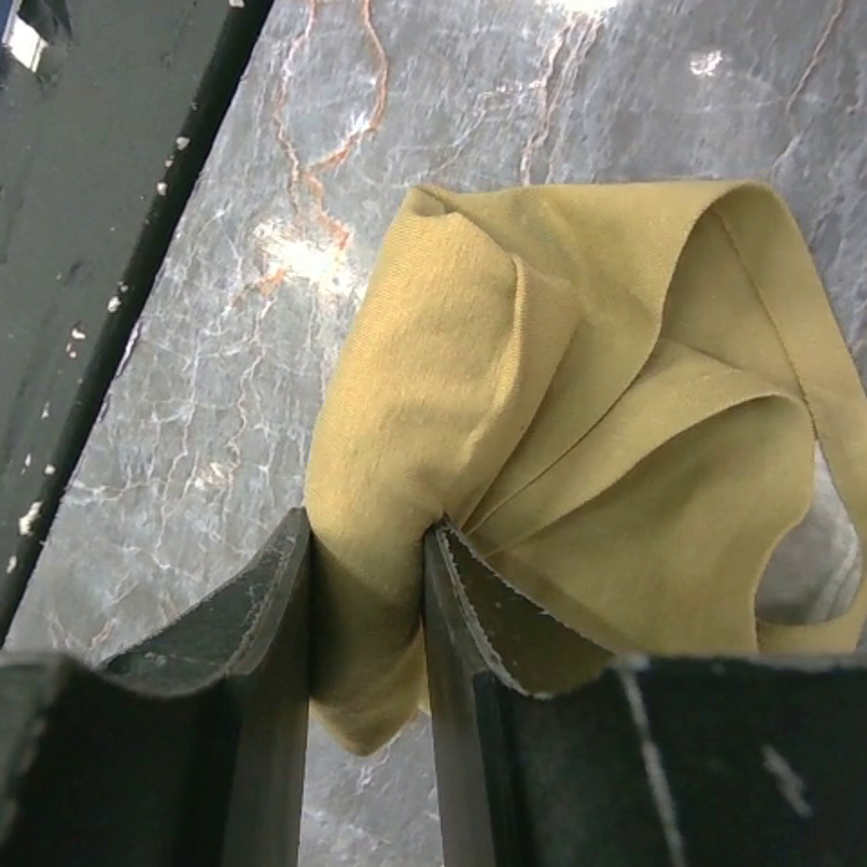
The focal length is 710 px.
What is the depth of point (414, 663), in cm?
14.4
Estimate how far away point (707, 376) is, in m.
0.122
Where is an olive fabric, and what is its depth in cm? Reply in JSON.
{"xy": [602, 374], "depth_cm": 12.8}
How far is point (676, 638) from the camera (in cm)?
13.4
